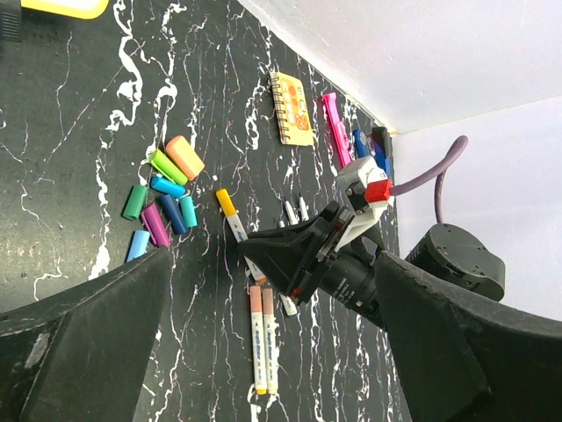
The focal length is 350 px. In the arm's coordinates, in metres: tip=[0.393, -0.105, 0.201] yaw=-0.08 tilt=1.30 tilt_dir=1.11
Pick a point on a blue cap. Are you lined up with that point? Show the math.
Blue cap: at (159, 184)
Going straight down, the gripper lands at: (75, 272)
Error right in the image ≈ 0.057 m
Error up in the image ≈ 0.084 m
Image right, in the arm's axes = (cos(yaw), sin(yaw)) = (cos(-0.08), sin(-0.08)) = (0.997, -0.080)
Image up, in the arm's axes = (-sin(yaw), cos(yaw)) = (0.080, 0.997)
Move = error right × image right + error up × image up = 0.057 × (0.997, -0.080) + 0.084 × (0.080, 0.997) = (0.064, 0.079) m
Goal = tip + move = (0.393, -0.105) + (0.064, 0.079) = (0.457, -0.026) m
Length of the move = √(0.064² + 0.079²) = 0.102 m
Lined up (within 0.02 m)? 0.102 ≥ 0.02, so no
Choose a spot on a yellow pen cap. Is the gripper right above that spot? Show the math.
Yellow pen cap: at (223, 197)
Going straight down, the gripper lands at: (75, 272)
Error right in the image ≈ 0.139 m
Error up in the image ≈ 0.089 m
Image right, in the arm's axes = (cos(yaw), sin(yaw)) = (cos(-0.08), sin(-0.08)) = (0.997, -0.080)
Image up, in the arm's axes = (-sin(yaw), cos(yaw)) = (0.080, 0.997)
Move = error right × image right + error up × image up = 0.139 × (0.997, -0.080) + 0.089 × (0.080, 0.997) = (0.146, 0.078) m
Goal = tip + move = (0.393, -0.105) + (0.146, 0.078) = (0.539, -0.027) m
Length of the move = √(0.146² + 0.078²) = 0.166 m
Lined up (within 0.02 m)? 0.166 ≥ 0.02, so no
